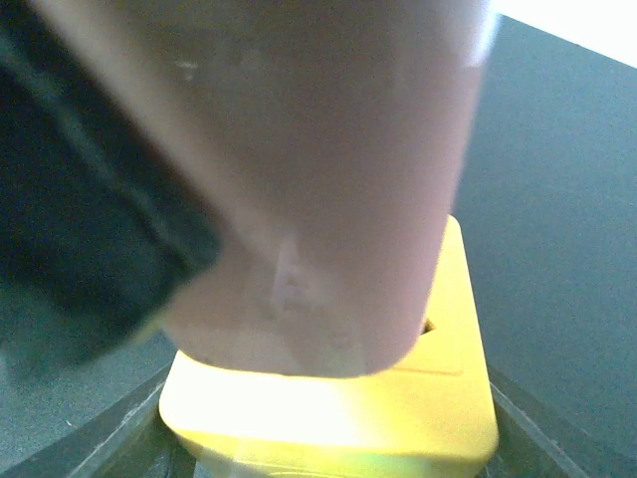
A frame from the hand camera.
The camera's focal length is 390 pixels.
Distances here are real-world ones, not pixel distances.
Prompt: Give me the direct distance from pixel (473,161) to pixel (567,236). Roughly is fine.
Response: 8 centimetres.

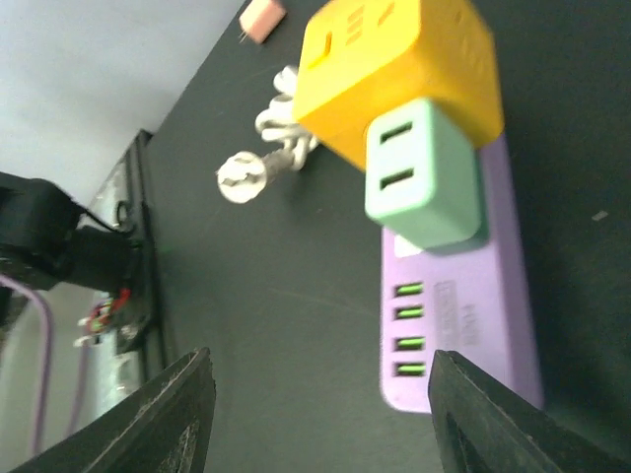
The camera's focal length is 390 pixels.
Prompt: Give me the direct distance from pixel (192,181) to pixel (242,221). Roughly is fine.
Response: 13 centimetres.

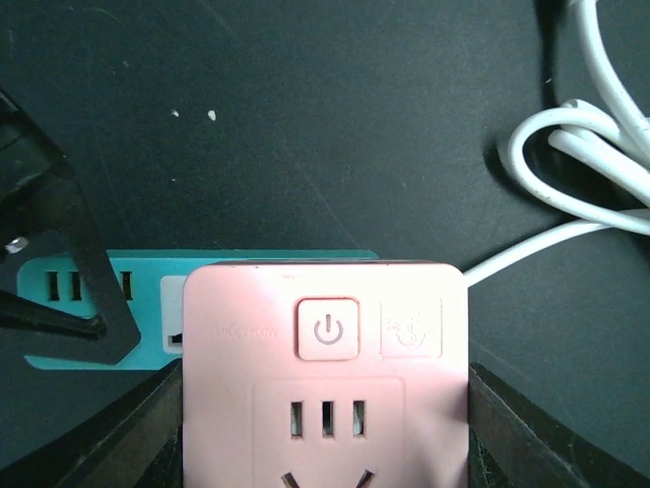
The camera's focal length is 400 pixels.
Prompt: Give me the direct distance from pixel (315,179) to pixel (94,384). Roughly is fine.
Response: 15 centimetres.

